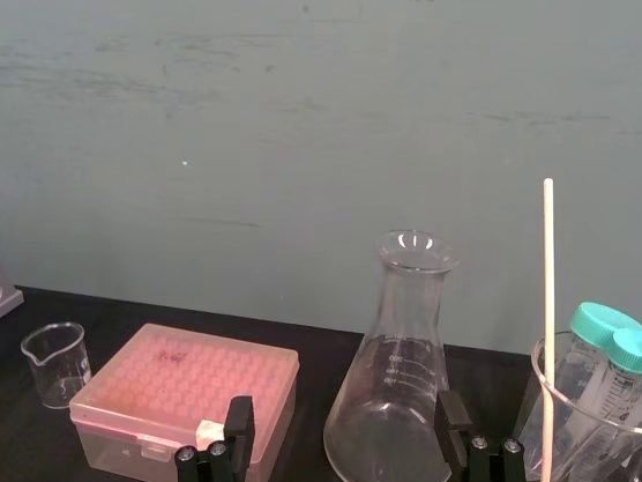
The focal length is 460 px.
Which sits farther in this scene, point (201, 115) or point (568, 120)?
point (201, 115)

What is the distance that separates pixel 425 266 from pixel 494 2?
0.42m

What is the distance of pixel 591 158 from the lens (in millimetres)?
550

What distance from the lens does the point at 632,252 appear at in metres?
0.59

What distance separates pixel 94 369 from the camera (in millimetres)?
356

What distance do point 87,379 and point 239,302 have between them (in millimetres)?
420

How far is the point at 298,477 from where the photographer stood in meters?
0.28

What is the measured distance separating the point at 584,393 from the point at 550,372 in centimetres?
2.2

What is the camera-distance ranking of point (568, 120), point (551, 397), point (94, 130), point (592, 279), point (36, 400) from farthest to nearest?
point (94, 130), point (592, 279), point (568, 120), point (36, 400), point (551, 397)

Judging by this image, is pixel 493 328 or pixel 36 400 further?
pixel 493 328

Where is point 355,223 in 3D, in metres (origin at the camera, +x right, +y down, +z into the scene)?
(0.048, -0.024, 0.645)

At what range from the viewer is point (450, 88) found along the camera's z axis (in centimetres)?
54.7

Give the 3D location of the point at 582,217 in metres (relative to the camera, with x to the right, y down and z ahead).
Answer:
(0.335, -0.030, 0.582)

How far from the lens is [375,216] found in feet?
2.08

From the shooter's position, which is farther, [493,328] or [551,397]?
[493,328]

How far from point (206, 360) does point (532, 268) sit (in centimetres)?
49.3

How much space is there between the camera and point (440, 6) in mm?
513

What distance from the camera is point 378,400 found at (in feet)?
0.80

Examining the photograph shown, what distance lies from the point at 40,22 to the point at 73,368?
0.52 m

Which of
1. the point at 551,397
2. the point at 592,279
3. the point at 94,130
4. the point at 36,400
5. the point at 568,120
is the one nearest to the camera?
the point at 551,397

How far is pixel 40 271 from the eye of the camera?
2.592ft

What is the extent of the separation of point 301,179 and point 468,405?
386 mm

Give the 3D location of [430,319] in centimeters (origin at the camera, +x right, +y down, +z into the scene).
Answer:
(5.6, 4.0, 23.1)
